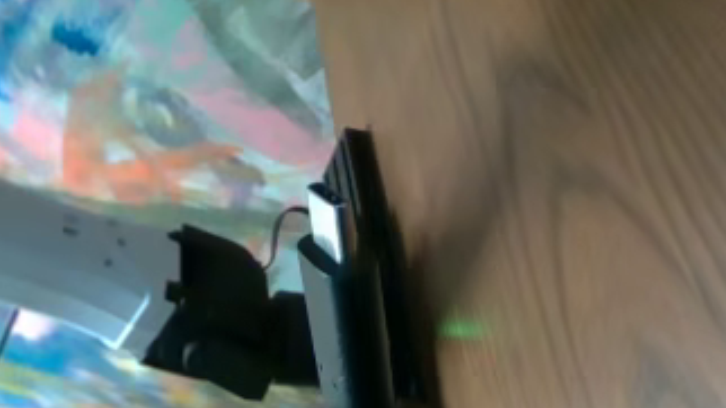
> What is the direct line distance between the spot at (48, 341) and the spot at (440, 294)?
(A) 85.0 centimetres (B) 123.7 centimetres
B
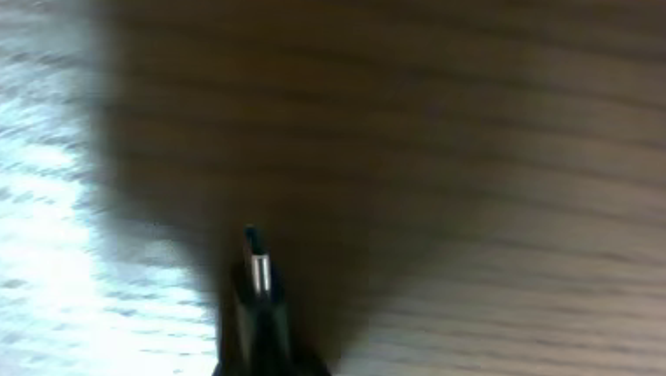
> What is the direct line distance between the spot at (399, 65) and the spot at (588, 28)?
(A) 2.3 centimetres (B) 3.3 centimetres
A
